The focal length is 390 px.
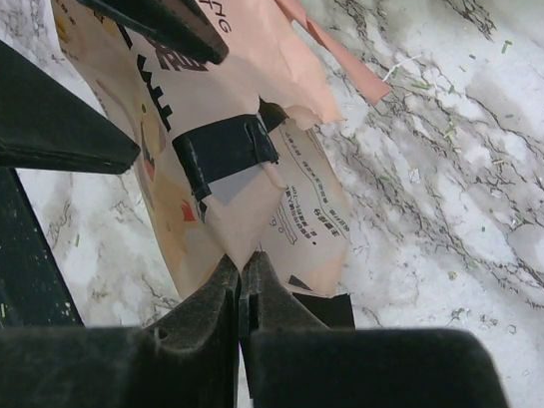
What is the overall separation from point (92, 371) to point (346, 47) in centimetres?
31.3

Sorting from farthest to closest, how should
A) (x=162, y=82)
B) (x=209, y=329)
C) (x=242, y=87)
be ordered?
(x=242, y=87), (x=162, y=82), (x=209, y=329)

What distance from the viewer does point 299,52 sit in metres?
0.198

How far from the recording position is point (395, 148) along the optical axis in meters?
0.289

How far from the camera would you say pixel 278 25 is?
7.71 inches

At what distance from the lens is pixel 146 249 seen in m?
0.303

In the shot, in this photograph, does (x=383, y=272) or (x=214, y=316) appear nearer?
(x=214, y=316)

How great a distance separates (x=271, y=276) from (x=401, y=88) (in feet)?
0.764

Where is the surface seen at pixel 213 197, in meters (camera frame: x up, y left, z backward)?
(0.002, 0.019, -0.125)

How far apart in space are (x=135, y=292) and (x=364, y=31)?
0.880ft

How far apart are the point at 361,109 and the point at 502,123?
9.9 cm

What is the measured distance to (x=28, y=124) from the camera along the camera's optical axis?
0.344ft

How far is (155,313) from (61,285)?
84 mm

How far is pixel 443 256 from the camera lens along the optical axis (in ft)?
0.901

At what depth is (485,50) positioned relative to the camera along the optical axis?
29.1 centimetres

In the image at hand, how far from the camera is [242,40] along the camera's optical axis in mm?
175

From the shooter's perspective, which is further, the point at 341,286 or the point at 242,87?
the point at 341,286

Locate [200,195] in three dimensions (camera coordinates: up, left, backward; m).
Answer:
(0.003, 0.023, -0.124)

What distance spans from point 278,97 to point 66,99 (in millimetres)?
82

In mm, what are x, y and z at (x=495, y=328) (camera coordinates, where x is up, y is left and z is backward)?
(-84, -150, -264)

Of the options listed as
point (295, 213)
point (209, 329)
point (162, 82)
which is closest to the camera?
point (209, 329)

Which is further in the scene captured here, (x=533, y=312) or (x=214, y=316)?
(x=533, y=312)

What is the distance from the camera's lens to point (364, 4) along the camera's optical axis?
30.7 cm
